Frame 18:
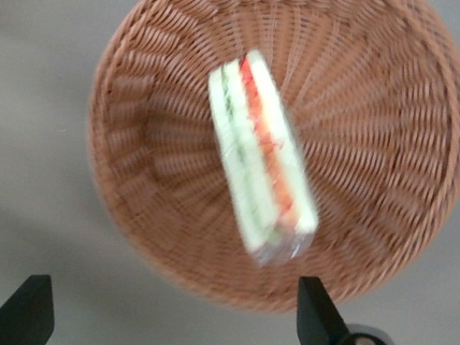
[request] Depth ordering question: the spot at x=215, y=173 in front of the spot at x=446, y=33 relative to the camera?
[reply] no
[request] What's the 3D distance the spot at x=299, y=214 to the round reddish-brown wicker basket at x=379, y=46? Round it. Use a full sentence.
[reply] A straight line from the spot at x=299, y=214 to the round reddish-brown wicker basket at x=379, y=46 would be 16 cm long.
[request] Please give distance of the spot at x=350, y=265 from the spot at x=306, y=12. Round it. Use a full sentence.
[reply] The distance of the spot at x=350, y=265 from the spot at x=306, y=12 is about 21 cm.
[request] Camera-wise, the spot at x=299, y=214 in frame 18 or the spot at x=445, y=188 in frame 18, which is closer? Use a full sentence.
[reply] Of the spot at x=299, y=214 in frame 18 and the spot at x=445, y=188 in frame 18, the lower depth value goes to the spot at x=299, y=214 in frame 18.
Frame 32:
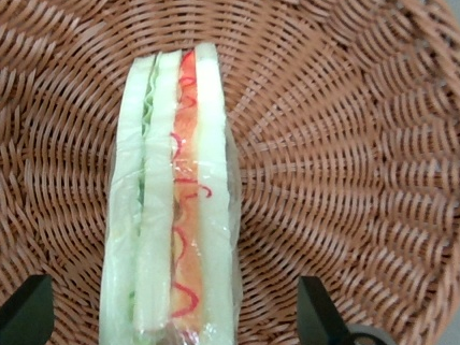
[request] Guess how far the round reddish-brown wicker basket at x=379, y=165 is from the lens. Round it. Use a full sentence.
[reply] The round reddish-brown wicker basket at x=379, y=165 lies at roughly 25 cm from the camera.
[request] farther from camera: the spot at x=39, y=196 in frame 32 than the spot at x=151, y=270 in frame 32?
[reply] yes
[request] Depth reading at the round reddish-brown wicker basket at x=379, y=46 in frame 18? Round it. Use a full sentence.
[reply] The round reddish-brown wicker basket at x=379, y=46 in frame 18 is at a depth of 33 cm.
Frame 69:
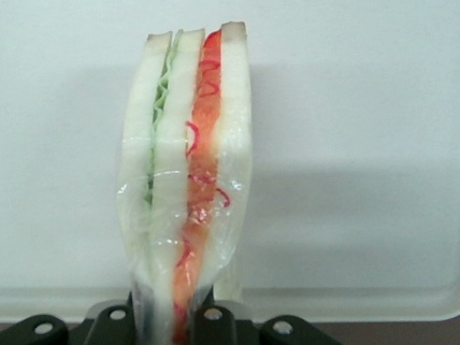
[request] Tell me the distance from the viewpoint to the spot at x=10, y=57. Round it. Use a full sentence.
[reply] In camera coordinates, the spot at x=10, y=57 has a depth of 24 cm.
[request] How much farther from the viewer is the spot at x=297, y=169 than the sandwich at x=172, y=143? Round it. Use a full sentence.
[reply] Taking the sandwich at x=172, y=143 as the reference, the spot at x=297, y=169 is farther away by 13 cm.
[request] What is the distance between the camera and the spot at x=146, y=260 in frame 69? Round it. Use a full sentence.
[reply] Along the camera's viewing axis, the spot at x=146, y=260 in frame 69 is 13 cm out.
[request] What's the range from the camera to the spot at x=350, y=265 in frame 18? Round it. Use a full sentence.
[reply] The range from the camera to the spot at x=350, y=265 in frame 18 is 36 cm.
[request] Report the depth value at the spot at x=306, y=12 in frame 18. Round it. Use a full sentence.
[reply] The depth of the spot at x=306, y=12 in frame 18 is 33 cm.
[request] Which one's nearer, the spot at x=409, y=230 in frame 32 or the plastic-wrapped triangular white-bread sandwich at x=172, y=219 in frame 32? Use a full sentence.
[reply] Checking the spot at x=409, y=230 in frame 32 against the plastic-wrapped triangular white-bread sandwich at x=172, y=219 in frame 32, the one with less depth is the plastic-wrapped triangular white-bread sandwich at x=172, y=219 in frame 32.
